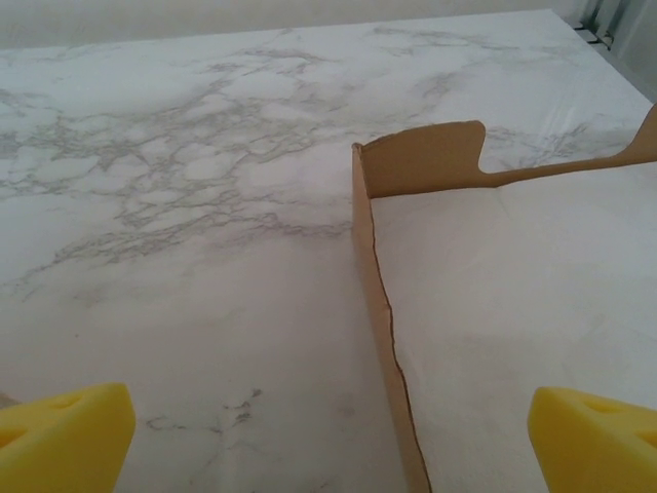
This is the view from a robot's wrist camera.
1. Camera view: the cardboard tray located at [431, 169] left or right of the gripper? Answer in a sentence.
Compared with the jaws, the cardboard tray located at [431, 169] is off to the right.
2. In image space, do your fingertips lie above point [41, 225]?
No.
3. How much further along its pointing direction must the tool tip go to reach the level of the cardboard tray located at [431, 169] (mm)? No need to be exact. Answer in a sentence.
To be level with the cardboard tray located at [431, 169], the gripper must still advance 117mm.
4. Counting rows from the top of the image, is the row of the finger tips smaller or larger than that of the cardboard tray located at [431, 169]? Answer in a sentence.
The row number is larger for the finger tips.
